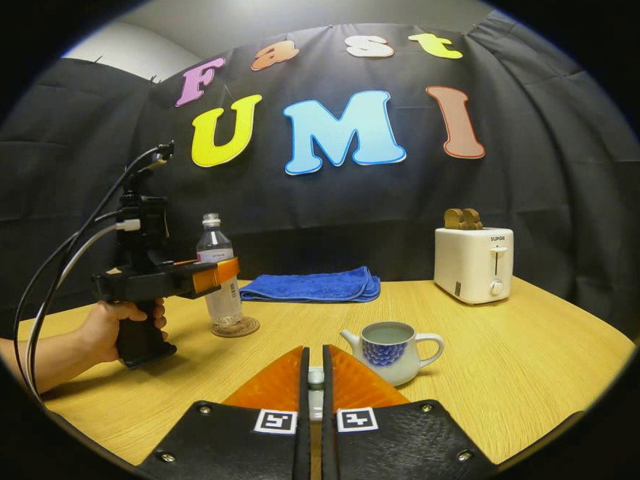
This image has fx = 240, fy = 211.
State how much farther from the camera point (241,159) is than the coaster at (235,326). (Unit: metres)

0.322

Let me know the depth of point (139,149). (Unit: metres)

0.761

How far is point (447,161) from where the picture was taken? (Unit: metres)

0.561

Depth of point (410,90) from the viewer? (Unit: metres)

0.564

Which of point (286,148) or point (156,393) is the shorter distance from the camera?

point (156,393)

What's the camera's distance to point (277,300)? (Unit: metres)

0.513

